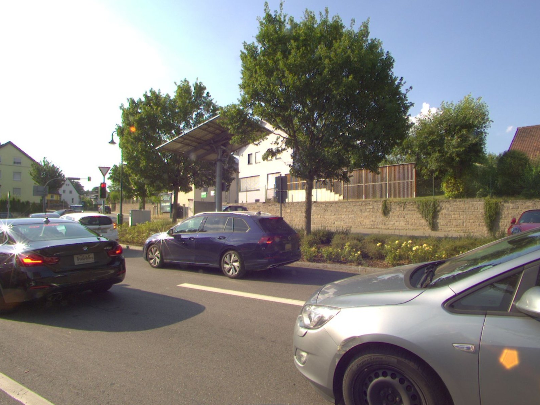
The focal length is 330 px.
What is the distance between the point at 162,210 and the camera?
51.1 metres

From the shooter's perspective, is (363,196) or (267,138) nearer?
(267,138)

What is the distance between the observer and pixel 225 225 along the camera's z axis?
7751mm

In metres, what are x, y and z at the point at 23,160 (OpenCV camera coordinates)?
(-45.00, -7.34, 60.20)

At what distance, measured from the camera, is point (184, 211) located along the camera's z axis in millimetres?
47424

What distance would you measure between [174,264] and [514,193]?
773 inches

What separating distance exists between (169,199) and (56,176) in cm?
2047

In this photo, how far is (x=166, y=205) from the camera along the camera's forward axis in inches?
1965

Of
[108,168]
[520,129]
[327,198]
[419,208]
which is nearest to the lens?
[419,208]

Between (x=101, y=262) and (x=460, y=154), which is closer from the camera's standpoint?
(x=101, y=262)

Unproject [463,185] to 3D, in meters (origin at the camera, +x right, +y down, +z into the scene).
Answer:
(12.35, -1.06, 21.27)

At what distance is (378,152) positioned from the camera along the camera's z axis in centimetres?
971

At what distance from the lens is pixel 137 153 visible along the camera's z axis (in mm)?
17390

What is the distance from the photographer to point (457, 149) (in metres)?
19.2

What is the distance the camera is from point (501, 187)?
19.6 meters

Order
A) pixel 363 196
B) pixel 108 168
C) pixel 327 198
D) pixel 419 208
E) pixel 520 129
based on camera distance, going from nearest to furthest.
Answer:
pixel 419 208, pixel 108 168, pixel 363 196, pixel 327 198, pixel 520 129

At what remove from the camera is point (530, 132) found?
36440 mm

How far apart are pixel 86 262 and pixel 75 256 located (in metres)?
0.19

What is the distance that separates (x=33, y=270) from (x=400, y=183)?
963 inches

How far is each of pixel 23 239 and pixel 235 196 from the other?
5390 centimetres

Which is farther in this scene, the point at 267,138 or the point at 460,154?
the point at 460,154

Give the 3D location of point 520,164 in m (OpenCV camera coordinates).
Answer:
(14.20, -2.07, 18.99)

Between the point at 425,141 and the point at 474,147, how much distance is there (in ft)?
12.4
